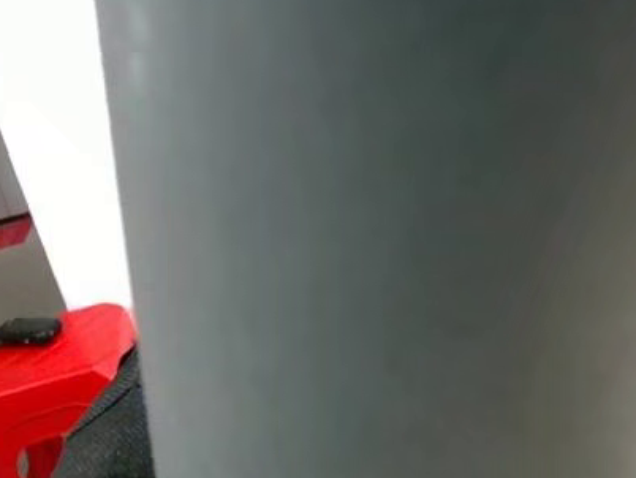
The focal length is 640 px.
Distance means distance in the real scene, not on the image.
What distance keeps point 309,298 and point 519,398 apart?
20 millimetres

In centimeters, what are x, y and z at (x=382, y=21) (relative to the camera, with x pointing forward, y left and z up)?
(4.5, -0.5, 1.5)

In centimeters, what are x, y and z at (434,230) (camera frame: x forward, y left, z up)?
(4.8, -0.9, 0.1)

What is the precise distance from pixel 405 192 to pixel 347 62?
0.034 feet

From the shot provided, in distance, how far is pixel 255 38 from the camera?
0.047m

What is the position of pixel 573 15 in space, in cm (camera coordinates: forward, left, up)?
(4.5, -1.8, 1.6)

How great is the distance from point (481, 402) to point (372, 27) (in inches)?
1.26

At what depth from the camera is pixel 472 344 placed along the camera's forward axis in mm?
53

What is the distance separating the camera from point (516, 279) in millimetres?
50

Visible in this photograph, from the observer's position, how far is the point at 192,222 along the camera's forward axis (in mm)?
52

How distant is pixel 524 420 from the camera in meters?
0.056

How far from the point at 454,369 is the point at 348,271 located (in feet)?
0.042

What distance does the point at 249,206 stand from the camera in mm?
51

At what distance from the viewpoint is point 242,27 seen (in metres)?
0.047

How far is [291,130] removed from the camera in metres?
0.048

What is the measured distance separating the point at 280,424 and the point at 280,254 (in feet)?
0.054

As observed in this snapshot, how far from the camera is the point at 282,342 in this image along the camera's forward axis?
55 mm
